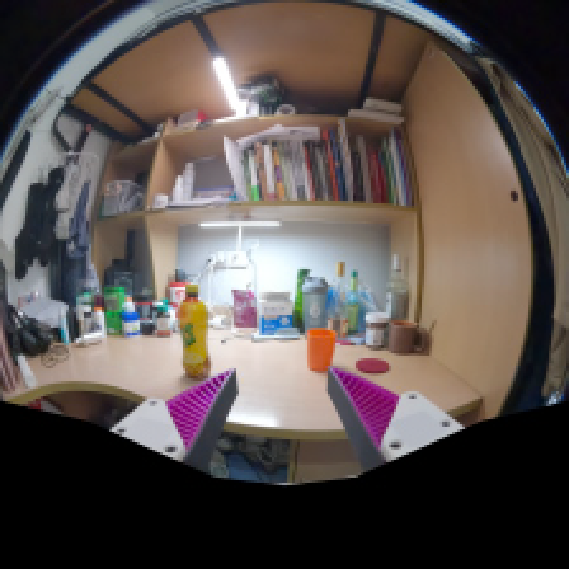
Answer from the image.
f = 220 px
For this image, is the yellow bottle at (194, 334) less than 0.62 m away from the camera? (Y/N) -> Y.
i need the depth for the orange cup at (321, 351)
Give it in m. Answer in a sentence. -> The estimated depth of the orange cup at (321, 351) from the camera is 0.517 m.
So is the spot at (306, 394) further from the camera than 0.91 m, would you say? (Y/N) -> N.
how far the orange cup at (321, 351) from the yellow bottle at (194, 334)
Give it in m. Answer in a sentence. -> The straight-line distance between the orange cup at (321, 351) and the yellow bottle at (194, 334) is 0.297 m.
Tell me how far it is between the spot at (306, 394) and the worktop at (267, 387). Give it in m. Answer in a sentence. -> In the real scene, the spot at (306, 394) and the worktop at (267, 387) are separated by 0.085 m, point to point.
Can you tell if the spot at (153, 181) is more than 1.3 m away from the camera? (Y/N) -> N.
